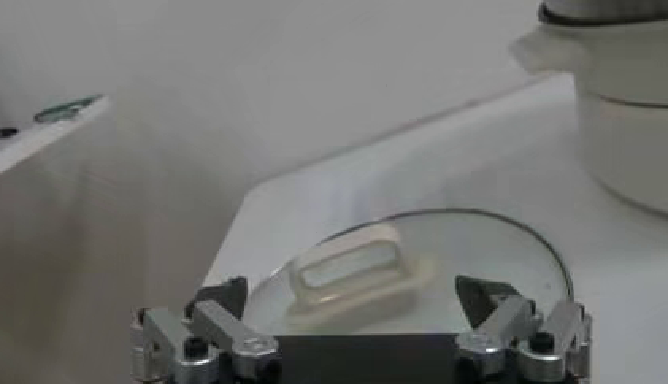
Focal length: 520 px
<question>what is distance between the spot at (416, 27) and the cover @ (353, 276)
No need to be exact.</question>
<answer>17 in</answer>
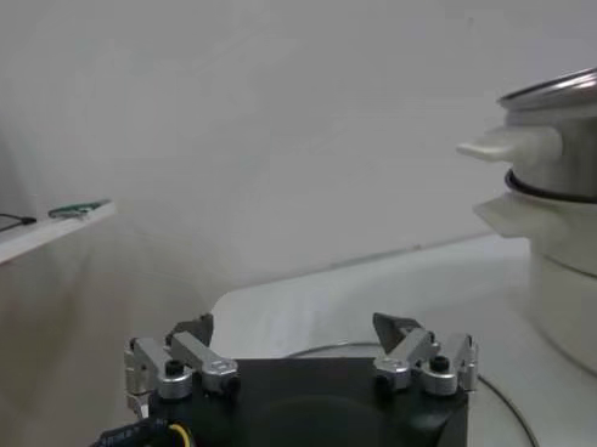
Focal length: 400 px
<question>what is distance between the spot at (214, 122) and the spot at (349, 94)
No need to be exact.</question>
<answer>9 in</answer>
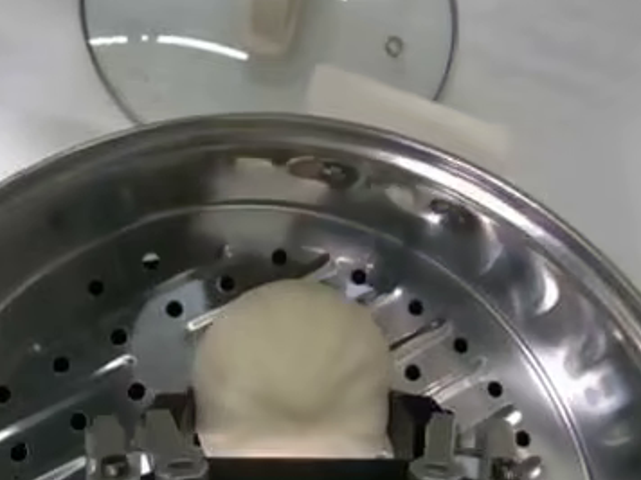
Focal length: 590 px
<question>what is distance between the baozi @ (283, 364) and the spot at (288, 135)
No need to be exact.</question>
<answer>4 in</answer>
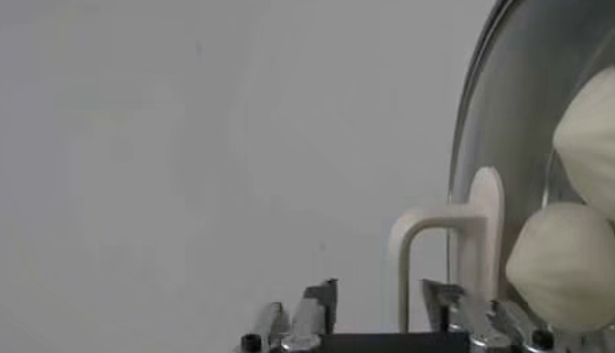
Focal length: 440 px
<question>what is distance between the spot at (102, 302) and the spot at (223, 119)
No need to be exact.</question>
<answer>11 in</answer>
